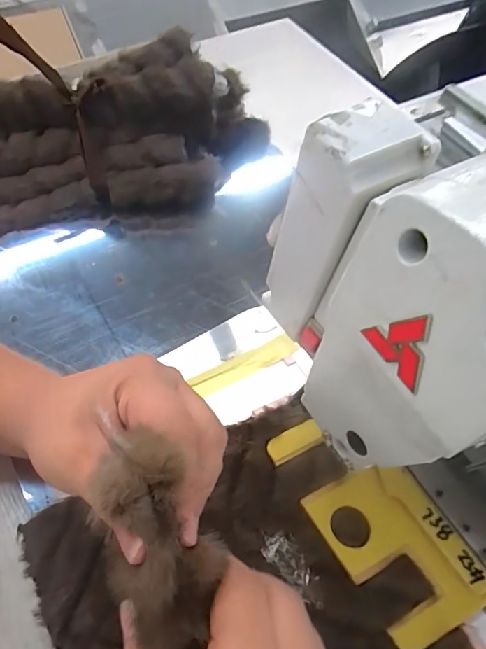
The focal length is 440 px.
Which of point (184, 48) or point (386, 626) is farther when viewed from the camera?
point (184, 48)

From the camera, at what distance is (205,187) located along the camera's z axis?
557 mm

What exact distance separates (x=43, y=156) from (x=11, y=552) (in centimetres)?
42.9

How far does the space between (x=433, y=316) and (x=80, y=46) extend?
1.048 meters

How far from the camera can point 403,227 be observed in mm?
202

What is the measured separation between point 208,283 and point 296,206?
24.2 cm

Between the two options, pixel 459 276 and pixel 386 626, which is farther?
pixel 386 626

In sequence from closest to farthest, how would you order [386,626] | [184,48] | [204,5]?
[386,626] < [184,48] < [204,5]

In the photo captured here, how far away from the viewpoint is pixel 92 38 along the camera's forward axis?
3.225 ft

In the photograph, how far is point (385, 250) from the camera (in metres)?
0.212

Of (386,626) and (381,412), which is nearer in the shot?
(381,412)

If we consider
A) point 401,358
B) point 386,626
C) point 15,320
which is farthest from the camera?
point 15,320

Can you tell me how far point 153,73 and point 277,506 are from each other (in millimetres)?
473

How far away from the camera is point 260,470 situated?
0.363 metres

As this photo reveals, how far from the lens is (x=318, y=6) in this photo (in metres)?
1.221

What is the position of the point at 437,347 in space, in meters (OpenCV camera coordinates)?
(0.078, 0.014, 0.201)

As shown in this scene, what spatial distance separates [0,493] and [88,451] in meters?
0.229

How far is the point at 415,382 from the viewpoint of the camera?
8.43 inches

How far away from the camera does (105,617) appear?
0.272 m

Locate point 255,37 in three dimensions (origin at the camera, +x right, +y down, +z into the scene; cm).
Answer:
(0.3, -46.9, 85.1)

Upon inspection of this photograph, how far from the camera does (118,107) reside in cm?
51.0

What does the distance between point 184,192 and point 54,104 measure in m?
0.170

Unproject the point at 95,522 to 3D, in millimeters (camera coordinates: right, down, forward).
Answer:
(-115, 154, 302)
